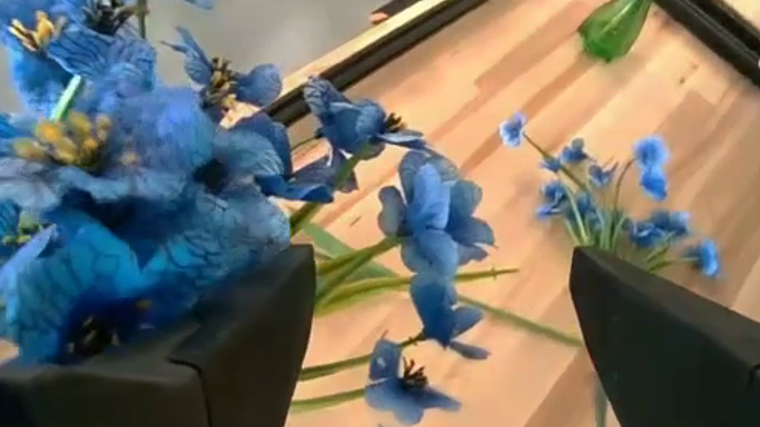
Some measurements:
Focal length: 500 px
1. The gripper needs to line up with the green stem at (319,403); what side-to-side move does that take?
[A] left: 7.3 centimetres [B] right: 7.3 centimetres
A
2. Report the depth value at the green stem at (319,403).
[A] 36.4 centimetres [B] 79.1 centimetres
A
